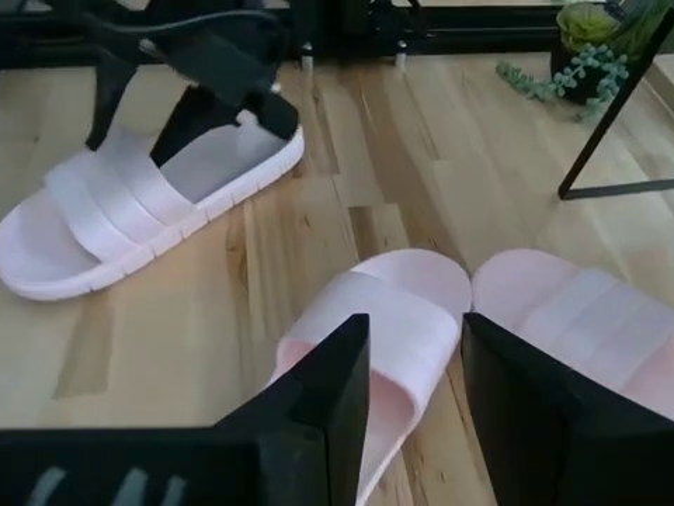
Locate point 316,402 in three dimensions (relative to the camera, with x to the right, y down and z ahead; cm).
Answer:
(-0.3, 2.1, 6.4)

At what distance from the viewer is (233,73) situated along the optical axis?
0.286 meters

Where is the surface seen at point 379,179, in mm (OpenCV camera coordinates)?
(41, -69, 425)

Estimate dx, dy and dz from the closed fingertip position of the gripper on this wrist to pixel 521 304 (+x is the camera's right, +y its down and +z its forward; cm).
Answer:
(11.0, 1.8, 20.2)

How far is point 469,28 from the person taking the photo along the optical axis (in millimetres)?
552

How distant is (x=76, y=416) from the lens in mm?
300

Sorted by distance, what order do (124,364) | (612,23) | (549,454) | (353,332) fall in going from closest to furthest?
(549,454) < (353,332) < (124,364) < (612,23)

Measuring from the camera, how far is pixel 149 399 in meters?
0.307

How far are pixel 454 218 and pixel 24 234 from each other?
1.114 ft

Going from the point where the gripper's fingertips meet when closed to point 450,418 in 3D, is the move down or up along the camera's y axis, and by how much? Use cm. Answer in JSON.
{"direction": "down", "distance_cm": 9.4}

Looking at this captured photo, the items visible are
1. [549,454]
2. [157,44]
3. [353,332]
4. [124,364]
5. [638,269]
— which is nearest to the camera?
[549,454]

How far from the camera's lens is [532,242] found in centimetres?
38.8

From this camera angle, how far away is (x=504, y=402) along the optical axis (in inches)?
3.04

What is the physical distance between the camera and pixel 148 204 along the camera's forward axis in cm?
33.9

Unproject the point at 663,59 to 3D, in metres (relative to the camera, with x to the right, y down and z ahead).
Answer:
(0.230, -0.137, 0.297)

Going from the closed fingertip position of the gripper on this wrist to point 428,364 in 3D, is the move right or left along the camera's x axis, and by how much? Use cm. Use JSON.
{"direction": "right", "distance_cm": 3.4}

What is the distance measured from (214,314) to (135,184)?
10.8 cm

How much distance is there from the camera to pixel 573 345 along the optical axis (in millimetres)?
277

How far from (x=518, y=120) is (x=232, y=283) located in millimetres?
349

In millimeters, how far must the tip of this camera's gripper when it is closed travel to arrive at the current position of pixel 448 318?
192

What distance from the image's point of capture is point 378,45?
1.681 feet

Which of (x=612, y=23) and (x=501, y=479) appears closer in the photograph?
(x=501, y=479)

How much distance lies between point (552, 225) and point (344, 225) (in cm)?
19.0

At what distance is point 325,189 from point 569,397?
364mm

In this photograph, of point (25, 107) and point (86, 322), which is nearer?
point (86, 322)

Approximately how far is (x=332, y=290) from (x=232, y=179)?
0.148m

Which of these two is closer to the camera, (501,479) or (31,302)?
(501,479)
